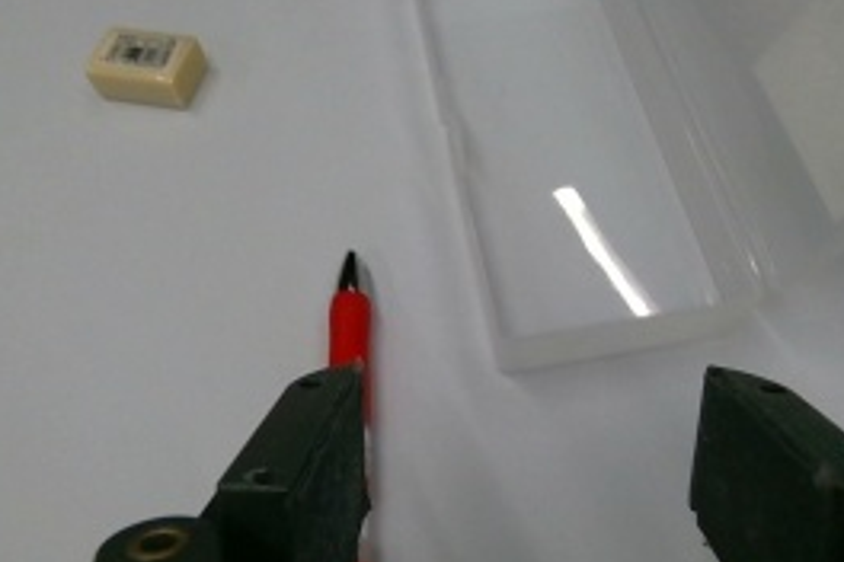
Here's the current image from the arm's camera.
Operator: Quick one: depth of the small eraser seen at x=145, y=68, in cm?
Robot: around 23.0 cm
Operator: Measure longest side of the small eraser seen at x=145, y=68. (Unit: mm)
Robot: around 36 mm
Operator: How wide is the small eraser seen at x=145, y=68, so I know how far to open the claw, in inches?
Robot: around 0.9 in
